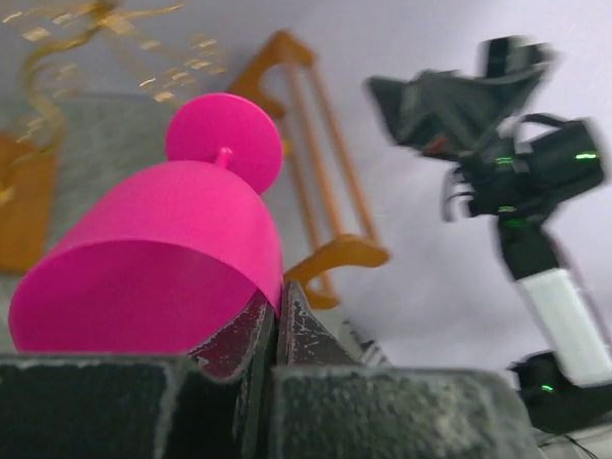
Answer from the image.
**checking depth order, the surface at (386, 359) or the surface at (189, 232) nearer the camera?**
The surface at (189, 232).

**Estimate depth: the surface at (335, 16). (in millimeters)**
871 millimetres.

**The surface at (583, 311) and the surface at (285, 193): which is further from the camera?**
The surface at (285, 193).

